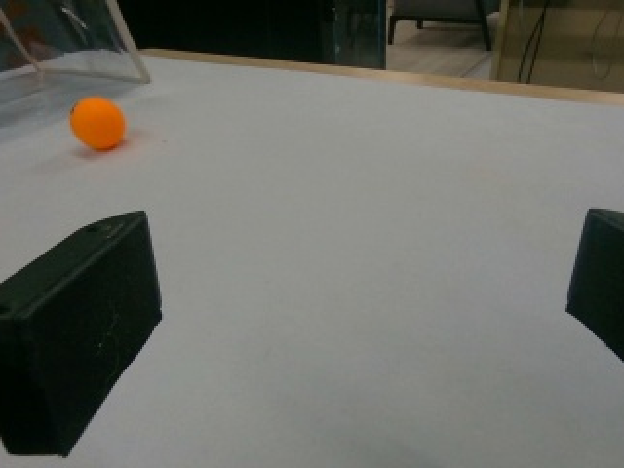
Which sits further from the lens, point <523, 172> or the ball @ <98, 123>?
The ball @ <98, 123>

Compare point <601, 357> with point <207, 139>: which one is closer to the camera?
Point <601, 357>

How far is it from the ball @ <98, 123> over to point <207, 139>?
3.3 inches

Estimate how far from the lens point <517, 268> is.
7.7 inches

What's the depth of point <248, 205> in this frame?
10.5 inches

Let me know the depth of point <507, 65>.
52.2 inches

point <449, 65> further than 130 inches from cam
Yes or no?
No

